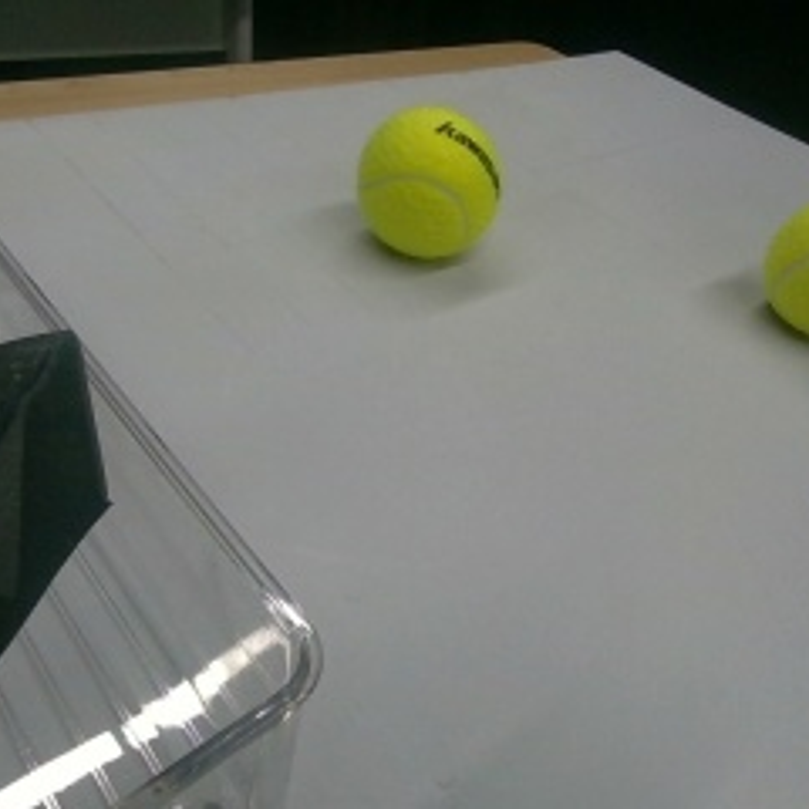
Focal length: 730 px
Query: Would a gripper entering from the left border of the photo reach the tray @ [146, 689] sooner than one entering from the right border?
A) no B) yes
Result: B
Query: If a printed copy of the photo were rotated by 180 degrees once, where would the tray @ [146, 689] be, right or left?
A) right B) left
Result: A
